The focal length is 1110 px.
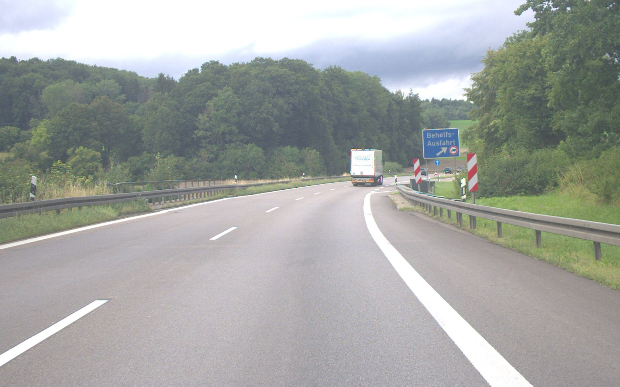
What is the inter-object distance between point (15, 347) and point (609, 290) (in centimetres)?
807

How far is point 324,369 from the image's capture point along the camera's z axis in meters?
8.66

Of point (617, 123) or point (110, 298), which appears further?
point (617, 123)

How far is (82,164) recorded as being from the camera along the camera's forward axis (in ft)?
134

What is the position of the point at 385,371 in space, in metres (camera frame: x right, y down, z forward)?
(0.59, 1.39, 8.50)

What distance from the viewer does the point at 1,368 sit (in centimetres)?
855

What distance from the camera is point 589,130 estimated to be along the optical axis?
32864 mm

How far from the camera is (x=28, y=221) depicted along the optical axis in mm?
25637

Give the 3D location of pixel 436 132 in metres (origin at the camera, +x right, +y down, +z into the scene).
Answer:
(8.83, -3.94, 76.01)

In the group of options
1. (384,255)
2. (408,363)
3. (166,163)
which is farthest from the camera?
(166,163)

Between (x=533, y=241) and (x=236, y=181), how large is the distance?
5082cm

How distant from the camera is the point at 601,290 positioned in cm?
1441

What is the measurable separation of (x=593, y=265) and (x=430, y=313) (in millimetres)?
5515

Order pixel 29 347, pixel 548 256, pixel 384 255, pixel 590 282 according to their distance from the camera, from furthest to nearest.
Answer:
pixel 384 255
pixel 548 256
pixel 590 282
pixel 29 347

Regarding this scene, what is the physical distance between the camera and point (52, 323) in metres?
11.0

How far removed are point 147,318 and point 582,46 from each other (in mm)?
19824

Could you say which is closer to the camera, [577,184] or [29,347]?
[29,347]

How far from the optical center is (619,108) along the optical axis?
33472mm

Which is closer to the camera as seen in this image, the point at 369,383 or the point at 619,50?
the point at 369,383

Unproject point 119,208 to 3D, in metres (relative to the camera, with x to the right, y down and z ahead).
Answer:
(-5.97, 0.60, 35.03)

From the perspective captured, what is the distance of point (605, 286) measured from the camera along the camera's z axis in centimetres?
1478

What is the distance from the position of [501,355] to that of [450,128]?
2646 inches

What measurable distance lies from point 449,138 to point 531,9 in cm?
4256
